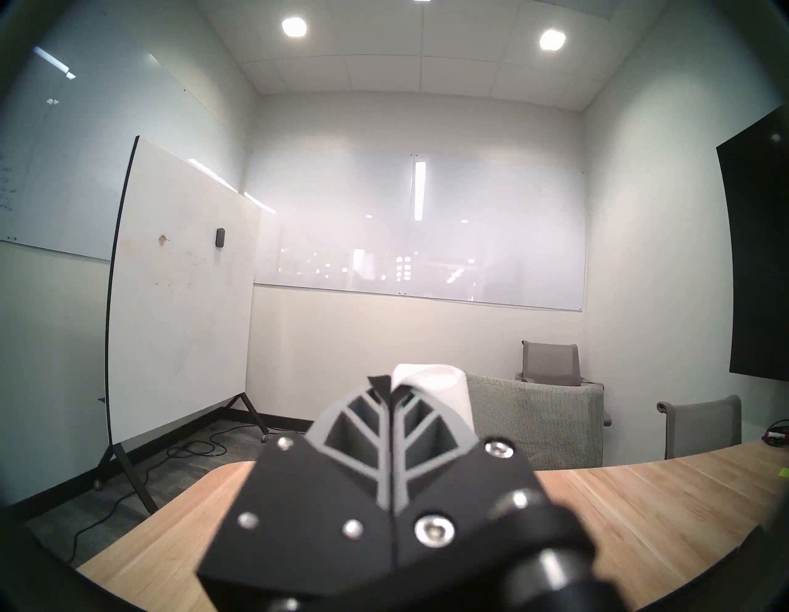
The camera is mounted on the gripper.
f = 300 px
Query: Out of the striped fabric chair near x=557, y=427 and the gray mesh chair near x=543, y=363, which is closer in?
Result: the striped fabric chair
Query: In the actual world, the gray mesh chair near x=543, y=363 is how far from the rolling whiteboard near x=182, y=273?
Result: 243.3 centimetres
